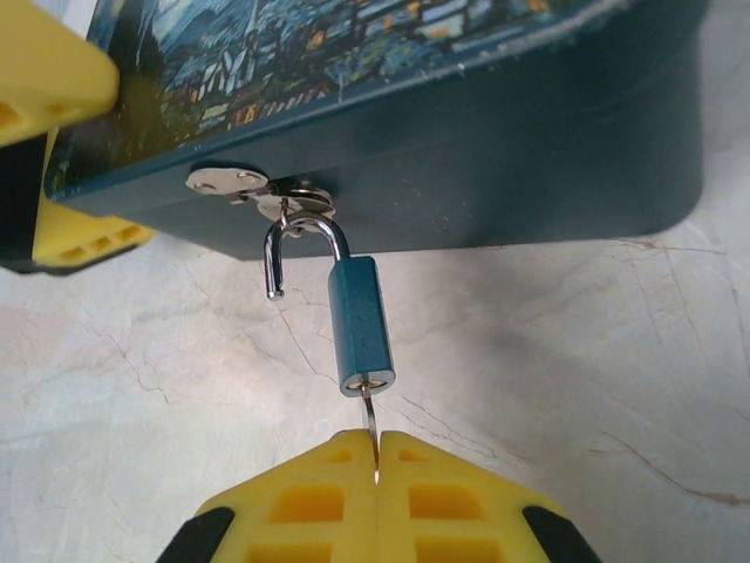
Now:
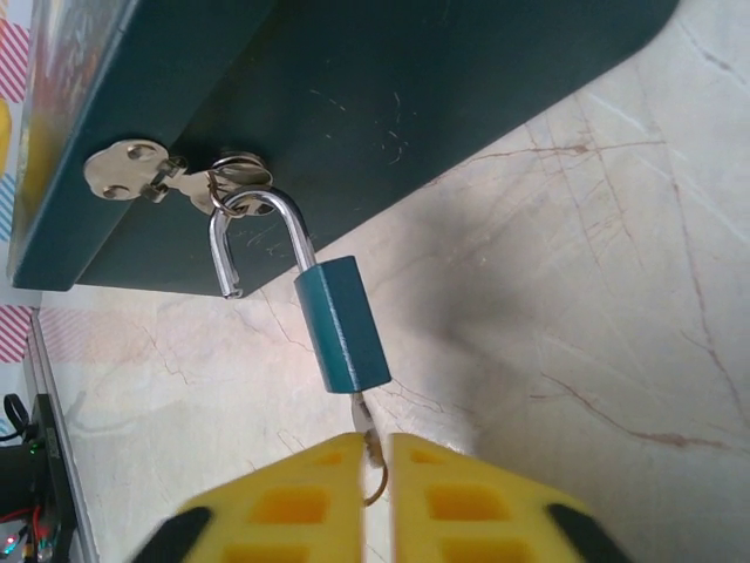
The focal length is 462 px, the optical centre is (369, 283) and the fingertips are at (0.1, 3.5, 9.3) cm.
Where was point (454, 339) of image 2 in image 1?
[510, 391]
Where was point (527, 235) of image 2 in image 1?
[594, 309]
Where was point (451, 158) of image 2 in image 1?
[520, 233]
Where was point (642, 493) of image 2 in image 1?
[697, 544]
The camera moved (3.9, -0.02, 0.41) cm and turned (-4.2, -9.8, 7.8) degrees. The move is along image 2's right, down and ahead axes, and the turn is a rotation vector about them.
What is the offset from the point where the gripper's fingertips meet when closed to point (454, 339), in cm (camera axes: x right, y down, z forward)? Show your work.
Same point in image 1: (510, 391)
Lens distortion: small
Without the rotation = (510, 391) rotated by (4.2, 9.8, -7.8) degrees = (612, 336)
Shift in x = 612 − 454 = 158 px
Pixels from centre = 612 − 369 = 243 px
Depth = (focal length × move right − pixels from centre × move ahead) / shift = (462 × 3.9 − 243 × 0.41) / 158 = (1801.8 − 99.63) / 158 = 1702.17 / 158 = 10.8 cm
Right of the camera = (x − centre x) × depth / focal length = (454 − 369) × 10.8 / 462 = 2.0 cm
Down from the camera = (y − centre y) × depth / focal length = (339 − 283) × 10.8 / 462 = 1.3 cm
Offset = (right, down, depth) − fingertips = (2.0, 1.3, 10.8) − (0.1, 3.5, 9.3) = (1.9, -2.2, 1.5) cm
Between the fingers? no
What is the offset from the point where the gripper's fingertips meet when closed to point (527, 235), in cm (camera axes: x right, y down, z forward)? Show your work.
Same point in image 1: (594, 309)
Lens distortion: small
Without the rotation = (594, 309) rotated by (4.2, 9.8, -7.8) degrees = (701, 236)
Shift in x = 701 − 527 = 174 px
Pixels from centre = 701 − 369 = 332 px
Depth = (focal length × move right − pixels from centre × move ahead) / shift = (462 × 3.9 − 332 × 0.41) / 174 = (1801.8 − 136.12) / 174 = 1665.68 / 174 = 9.6 cm
Right of the camera = (x − centre x) × depth / focal length = (527 − 369) × 9.6 / 462 = 3.3 cm
Down from the camera = (y − centre y) × depth / focal length = (235 − 283) × 9.6 / 462 = -1.0 cm
Offset = (right, down, depth) − fingertips = (3.3, -1.0, 9.6) − (0.1, 3.5, 9.3) = (3.2, -4.5, 0.3) cm
Between the fingers? no
